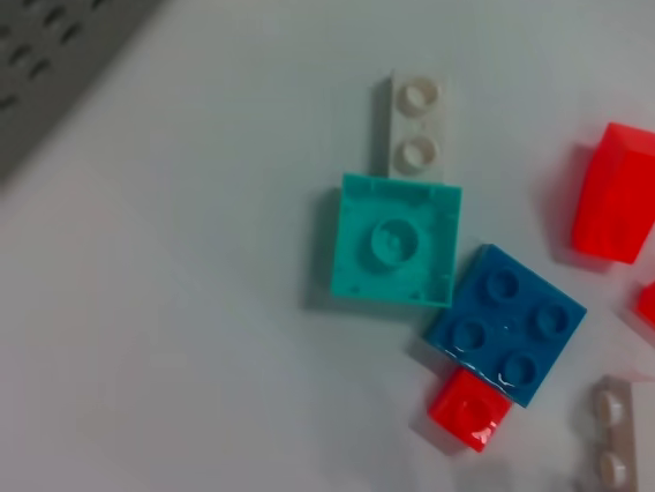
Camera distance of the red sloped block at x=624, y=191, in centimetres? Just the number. 18.2
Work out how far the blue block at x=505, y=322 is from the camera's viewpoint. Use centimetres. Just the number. 18.6
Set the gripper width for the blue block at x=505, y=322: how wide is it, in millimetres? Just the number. 32
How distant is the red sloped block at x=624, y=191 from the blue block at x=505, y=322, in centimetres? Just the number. 4.6
